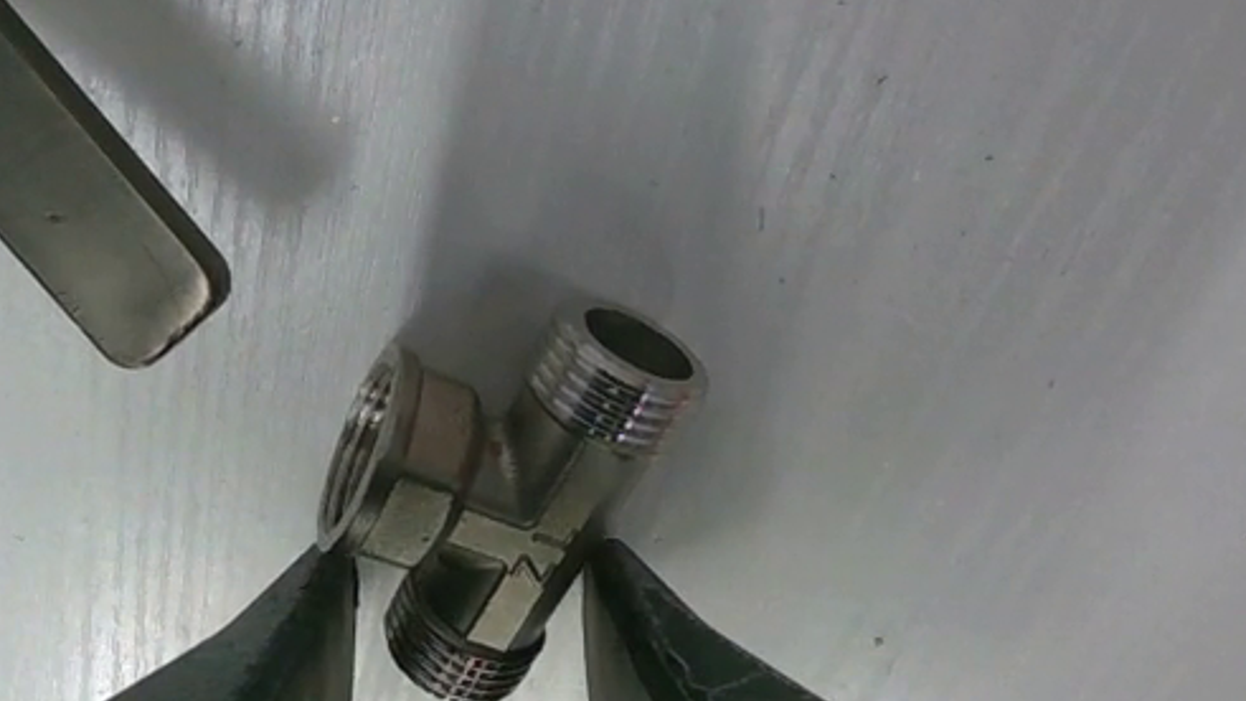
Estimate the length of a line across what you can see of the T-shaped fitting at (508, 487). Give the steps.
Physical span: about 3.3 cm
Edges: (358, 394), (593, 540)
Span in the image = sqrt((593 - 358)^2 + (540 - 394)^2) = 277 px
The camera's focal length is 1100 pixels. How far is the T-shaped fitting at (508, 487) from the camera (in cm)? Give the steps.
Depth = focal length * physical span / span in the image = 1100 * 3.3 / 277 = 13.1 cm
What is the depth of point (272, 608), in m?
0.115
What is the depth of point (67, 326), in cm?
13.9
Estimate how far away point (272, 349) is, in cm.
13.9
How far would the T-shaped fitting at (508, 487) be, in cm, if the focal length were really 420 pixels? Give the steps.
Depth = focal length * physical span / span in the image = 420 * 3.3 / 277 = 5.0 cm
